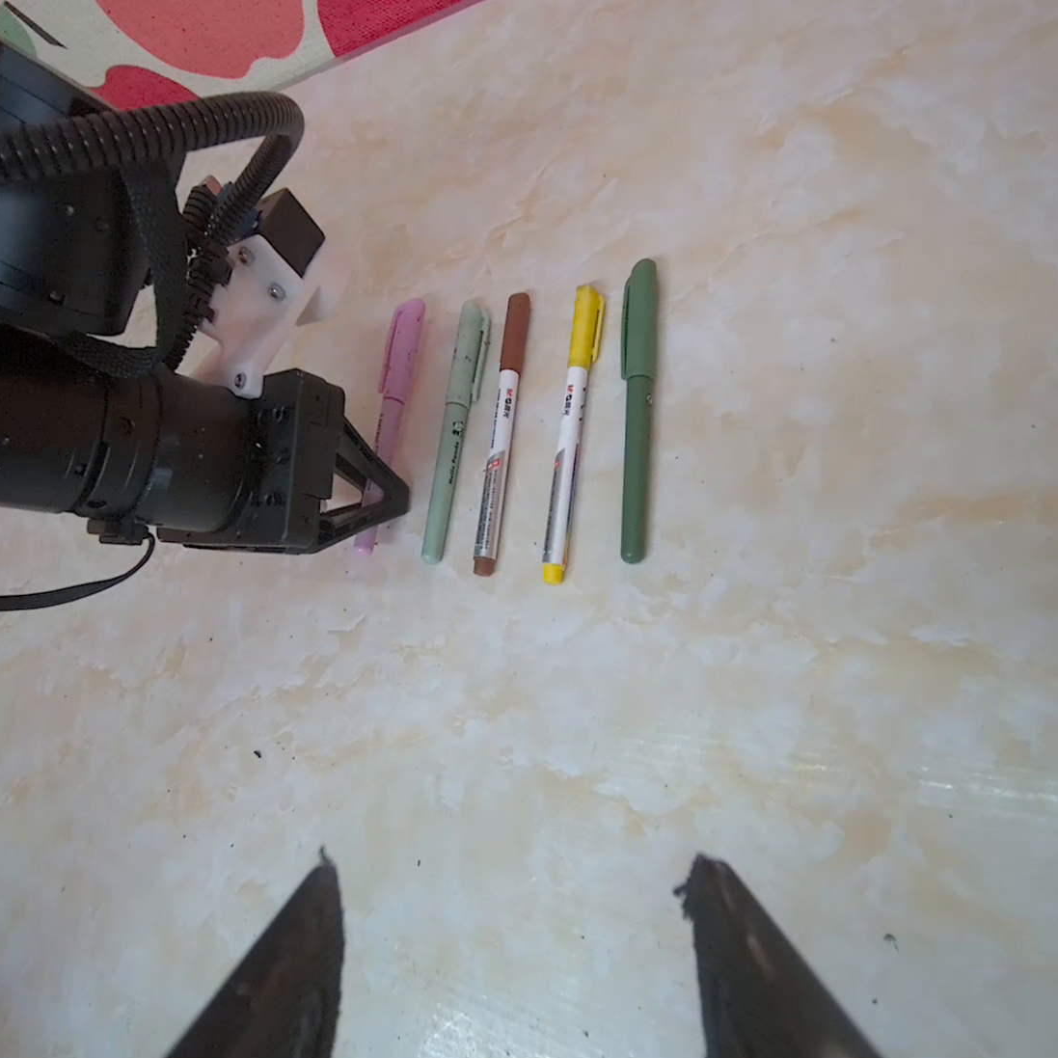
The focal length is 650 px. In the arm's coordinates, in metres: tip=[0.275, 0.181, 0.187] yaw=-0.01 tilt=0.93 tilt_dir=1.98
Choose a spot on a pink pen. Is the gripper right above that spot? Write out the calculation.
Pink pen: pixel (405, 328)
Going straight down, the gripper lands at: (730, 825)
Error right in the image ~ -0.157 m
Error up in the image ~ 0.252 m
Image right, in the arm's axes = (cos(yaw), sin(yaw)) = (cos(-0.01), sin(-0.01)) = (1.000, -0.010)
Image up, in the arm's axes = (-sin(yaw), cos(yaw)) = (0.010, 1.000)
Move = error right * image right + error up * image up = -0.157 * (1.000, -0.010) + 0.252 * (0.010, 1.000) = (-0.154, 0.254) m
Target = tip + move = (0.275, 0.181) + (-0.154, 0.254) = (0.121, 0.435) m
Length of the move = sqrt((-0.154)**2 + 0.254**2) = 0.297 m
Lined up (within 0.02 m)? 0.297 >= 0.02, so no
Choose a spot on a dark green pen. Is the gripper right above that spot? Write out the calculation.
Dark green pen: pixel (643, 284)
Going straight down, the gripper lands at: (730, 825)
Error right in the image ~ -0.011 m
Error up in the image ~ 0.222 m
Image right, in the arm's axes = (cos(yaw), sin(yaw)) = (cos(-0.01), sin(-0.01)) = (1.000, -0.010)
Image up, in the arm's axes = (-sin(yaw), cos(yaw)) = (0.010, 1.000)
Move = error right * image right + error up * image up = -0.011 * (1.000, -0.010) + 0.222 * (0.010, 1.000) = (-0.009, 0.222) m
Target = tip + move = (0.275, 0.181) + (-0.009, 0.222) = (0.266, 0.403) m
Length of the move = sqrt((-0.009)**2 + 0.222**2) = 0.222 m
Lined up (within 0.02 m)? 0.222 >= 0.02, so no
